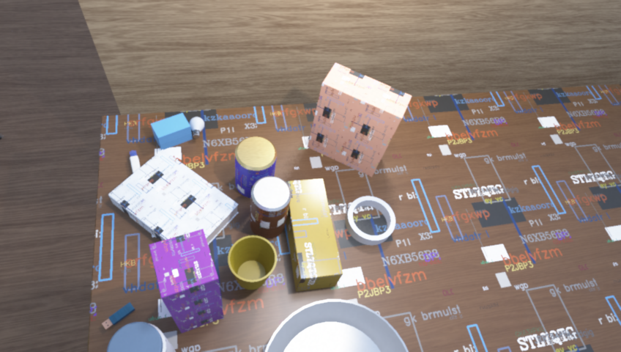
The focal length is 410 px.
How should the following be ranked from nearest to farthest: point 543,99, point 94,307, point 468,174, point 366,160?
1. point 94,307
2. point 366,160
3. point 468,174
4. point 543,99

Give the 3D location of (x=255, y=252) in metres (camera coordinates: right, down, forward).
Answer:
(-0.094, 0.132, 0.712)

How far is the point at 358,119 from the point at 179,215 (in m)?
0.363

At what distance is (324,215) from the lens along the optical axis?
728 mm

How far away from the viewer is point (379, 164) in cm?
89.1

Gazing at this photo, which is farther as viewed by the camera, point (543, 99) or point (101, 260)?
point (543, 99)

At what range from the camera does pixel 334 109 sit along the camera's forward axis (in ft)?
2.502

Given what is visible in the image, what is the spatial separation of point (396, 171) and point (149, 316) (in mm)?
551

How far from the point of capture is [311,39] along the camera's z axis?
3.324 ft

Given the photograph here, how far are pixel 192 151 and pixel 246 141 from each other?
162mm

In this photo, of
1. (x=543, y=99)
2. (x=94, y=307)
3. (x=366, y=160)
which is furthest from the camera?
(x=543, y=99)

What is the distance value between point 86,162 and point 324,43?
44.57 inches

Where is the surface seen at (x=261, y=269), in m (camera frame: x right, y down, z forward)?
(-0.086, 0.165, 0.728)

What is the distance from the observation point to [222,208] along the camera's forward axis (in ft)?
2.447

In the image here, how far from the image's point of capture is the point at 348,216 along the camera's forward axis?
2.577 feet

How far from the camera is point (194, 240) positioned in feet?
1.738

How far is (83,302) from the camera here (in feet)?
4.459

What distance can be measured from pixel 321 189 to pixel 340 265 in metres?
0.145

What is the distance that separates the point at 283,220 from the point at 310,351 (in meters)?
0.218

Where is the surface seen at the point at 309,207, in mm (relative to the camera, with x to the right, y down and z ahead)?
(-2, 57, 731)

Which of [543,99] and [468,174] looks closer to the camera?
[468,174]

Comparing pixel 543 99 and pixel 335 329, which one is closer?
pixel 335 329

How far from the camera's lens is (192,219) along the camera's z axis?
0.726 metres
